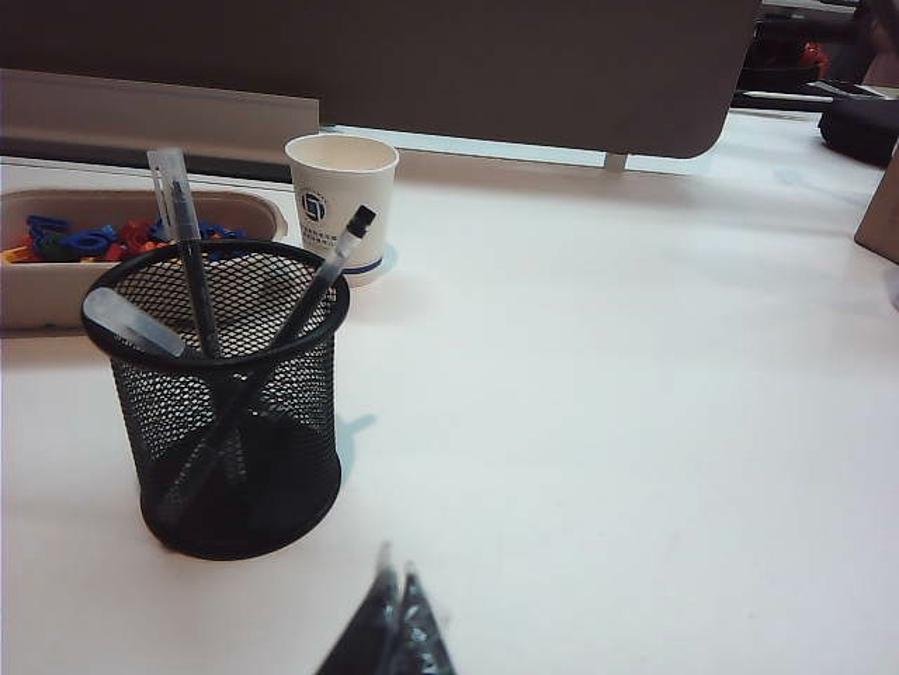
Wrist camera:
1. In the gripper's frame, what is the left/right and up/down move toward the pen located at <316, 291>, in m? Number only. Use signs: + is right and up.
-0.047, -0.030
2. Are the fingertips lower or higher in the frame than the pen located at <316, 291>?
lower
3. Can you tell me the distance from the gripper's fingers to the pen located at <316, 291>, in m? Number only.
0.161
